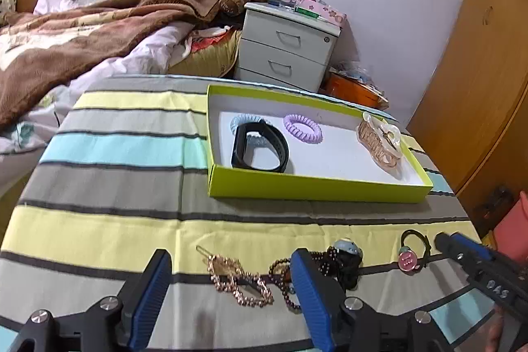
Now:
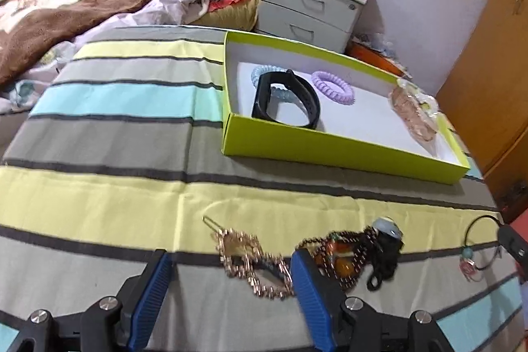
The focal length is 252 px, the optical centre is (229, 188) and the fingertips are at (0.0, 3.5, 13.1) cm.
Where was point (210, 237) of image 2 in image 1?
[202, 262]
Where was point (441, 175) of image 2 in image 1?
[404, 197]
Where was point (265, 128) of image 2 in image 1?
[242, 174]
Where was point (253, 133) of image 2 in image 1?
[232, 179]
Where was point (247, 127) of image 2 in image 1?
[227, 174]
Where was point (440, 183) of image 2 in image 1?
[405, 203]
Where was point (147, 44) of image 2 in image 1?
[139, 95]
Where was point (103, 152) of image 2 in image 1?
[111, 196]
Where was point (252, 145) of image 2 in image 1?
[232, 188]
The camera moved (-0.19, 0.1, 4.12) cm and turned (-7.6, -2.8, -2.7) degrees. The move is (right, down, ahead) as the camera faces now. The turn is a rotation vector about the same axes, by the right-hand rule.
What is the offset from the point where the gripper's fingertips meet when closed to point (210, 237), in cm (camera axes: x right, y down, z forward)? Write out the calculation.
Match in image 1: (202, 262)
Lens distortion: too large to triangulate
Depth ≈ 13.4 cm
Right of the camera = (x - centre x) · depth / focal length = (210 - 229) · 13.4 / 252 = -1.0 cm
Down from the camera = (y - centre y) · depth / focal length = (237 - 188) · 13.4 / 252 = 2.6 cm
Offset = (right, down, depth) - fingertips = (-1.0, 2.6, 13.4) - (0.0, 3.5, 13.1) = (-1.0, -0.9, 0.3) cm
Between the fingers? maybe
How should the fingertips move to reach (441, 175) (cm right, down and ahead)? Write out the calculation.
Match in image 1: (404, 197)
Lens distortion: too large to triangulate
Depth ≈ 19.1 cm
Right of the camera ≈ 21.7 cm
Down from the camera ≈ -1.3 cm
Offset = (right, down, depth) - fingertips = (21.7, -1.3, 19.1) - (0.0, 3.5, 13.1) = (21.7, -4.8, 6.0) cm
Between the fingers? no
